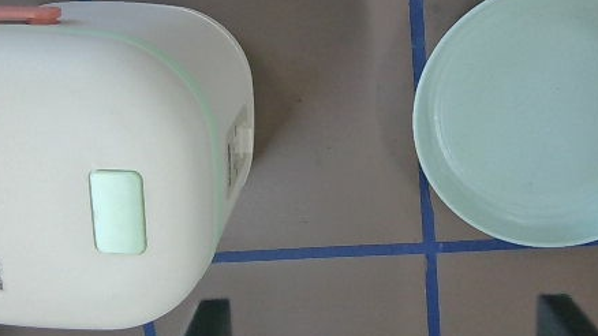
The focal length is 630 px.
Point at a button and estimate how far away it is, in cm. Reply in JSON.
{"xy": [115, 189], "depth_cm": 30.5}
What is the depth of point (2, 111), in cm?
29.9
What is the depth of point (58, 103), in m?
0.297
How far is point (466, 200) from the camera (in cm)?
47.7
